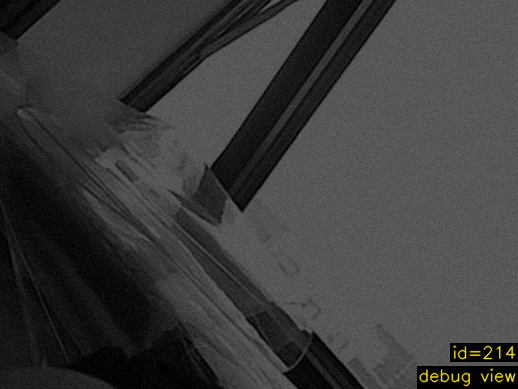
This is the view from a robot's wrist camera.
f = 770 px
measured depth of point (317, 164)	832 mm
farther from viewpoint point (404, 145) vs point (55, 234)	point (404, 145)
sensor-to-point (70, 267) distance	421 mm
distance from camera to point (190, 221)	531 mm
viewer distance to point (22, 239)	421 mm
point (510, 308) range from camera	721 mm
